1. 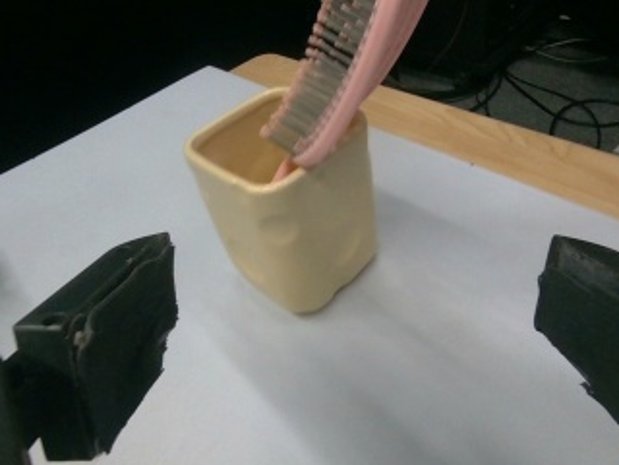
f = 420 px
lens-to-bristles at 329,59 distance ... 6.5in.
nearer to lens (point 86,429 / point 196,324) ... Point 86,429.
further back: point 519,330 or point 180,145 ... Point 180,145.
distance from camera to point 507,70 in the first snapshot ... 62.2in.
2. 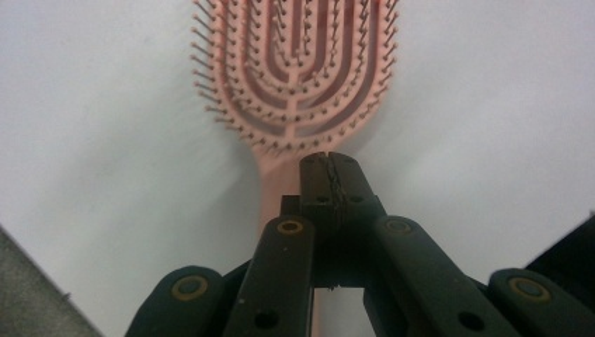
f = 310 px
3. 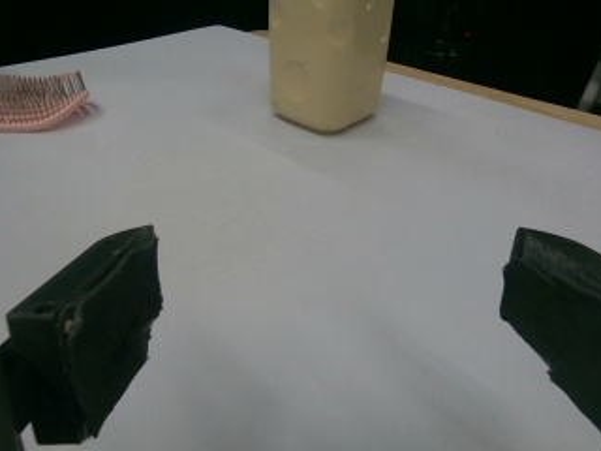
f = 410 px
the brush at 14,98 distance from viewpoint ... 14.4in.
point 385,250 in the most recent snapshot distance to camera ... 9.3in.
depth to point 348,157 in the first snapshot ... 8.4in.
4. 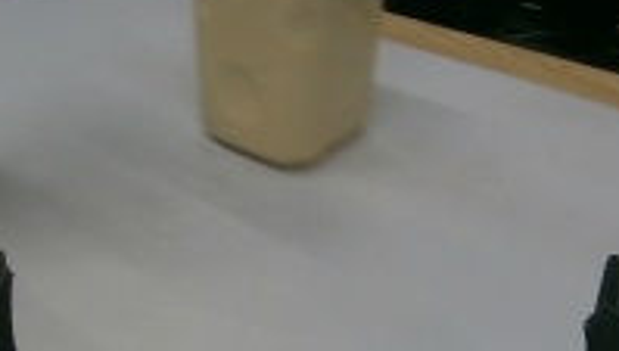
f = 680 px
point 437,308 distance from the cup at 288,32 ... 5.8in.
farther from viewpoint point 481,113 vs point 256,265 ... Point 481,113.
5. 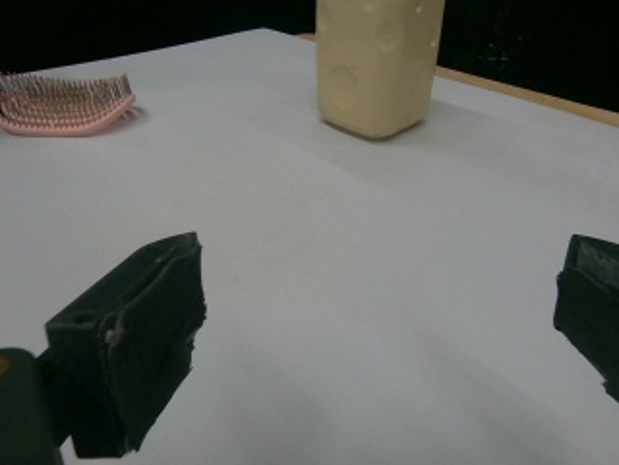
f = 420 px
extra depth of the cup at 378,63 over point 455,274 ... 3.2in.
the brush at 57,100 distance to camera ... 14.9in.
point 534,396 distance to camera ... 6.5in.
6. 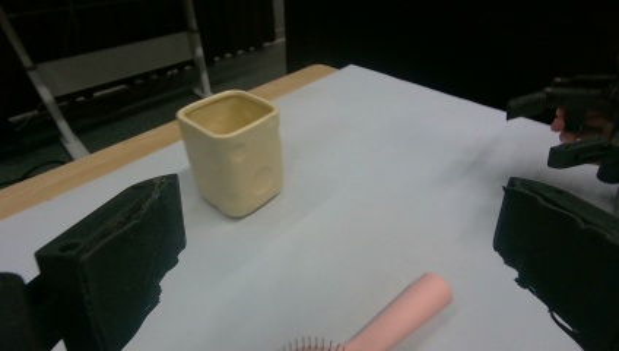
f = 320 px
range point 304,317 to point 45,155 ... 67.0in.
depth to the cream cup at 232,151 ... 11.4in.
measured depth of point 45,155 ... 56.9in.
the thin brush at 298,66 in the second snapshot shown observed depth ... 4.7in.
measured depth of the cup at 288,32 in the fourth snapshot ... 13.1in.
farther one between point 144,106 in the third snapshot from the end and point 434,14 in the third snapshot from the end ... Point 434,14 in the third snapshot from the end.
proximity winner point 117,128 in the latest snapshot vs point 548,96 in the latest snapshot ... Point 548,96 in the latest snapshot.
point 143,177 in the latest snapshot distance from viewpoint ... 16.0in.
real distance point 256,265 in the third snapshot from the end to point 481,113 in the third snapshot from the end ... 7.9in.
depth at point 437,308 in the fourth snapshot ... 11.7in.
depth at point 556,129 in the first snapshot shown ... 51.3in.
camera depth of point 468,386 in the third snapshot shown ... 6.7in.
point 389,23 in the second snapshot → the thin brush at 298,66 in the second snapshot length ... 1.5in.
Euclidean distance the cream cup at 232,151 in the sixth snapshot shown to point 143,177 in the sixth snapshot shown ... 7.3in.
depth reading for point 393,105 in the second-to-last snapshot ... 13.0in.
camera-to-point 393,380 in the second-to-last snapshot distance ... 6.8in.
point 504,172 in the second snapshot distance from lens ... 4.9in.
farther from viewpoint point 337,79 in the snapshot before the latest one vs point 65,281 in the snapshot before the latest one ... Point 337,79 in the snapshot before the latest one.
